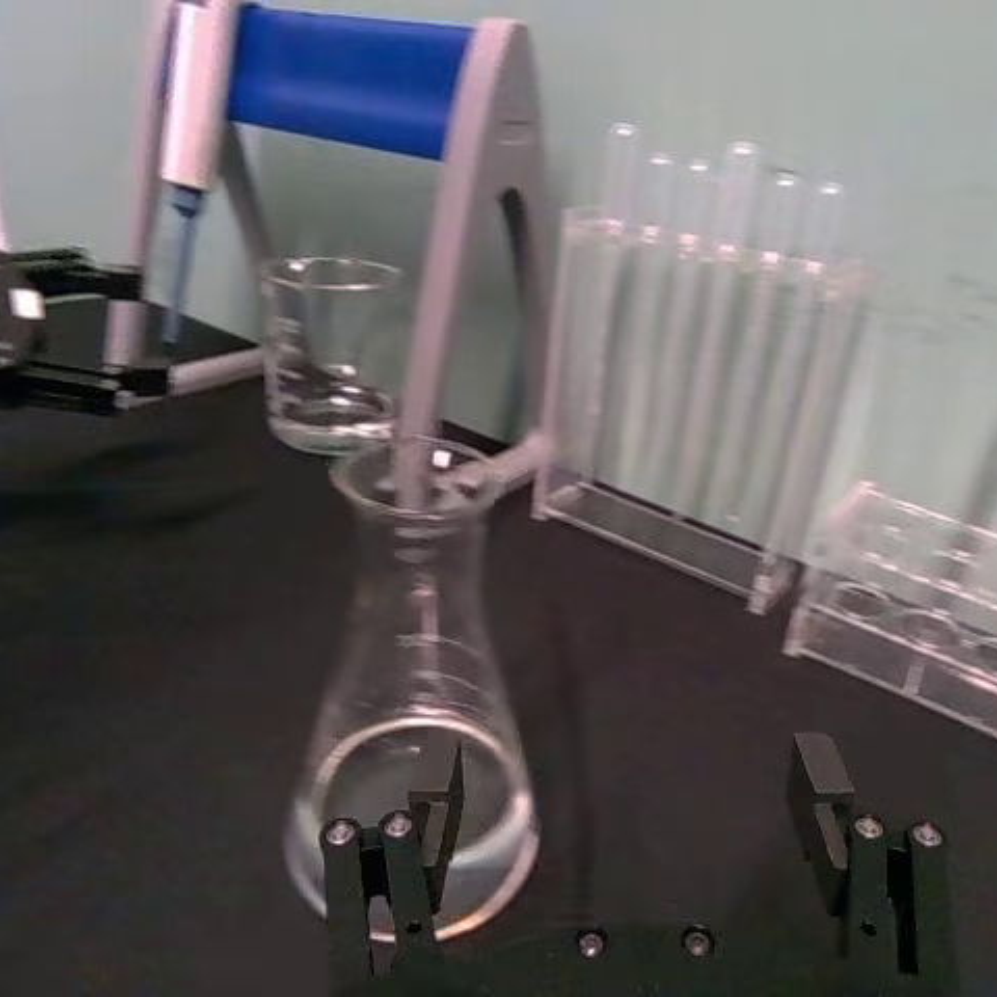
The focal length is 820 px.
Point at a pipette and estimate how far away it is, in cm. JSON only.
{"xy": [200, 136], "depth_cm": 49.8}
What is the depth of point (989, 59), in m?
0.367
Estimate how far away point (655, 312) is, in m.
0.495
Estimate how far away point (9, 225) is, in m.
0.965
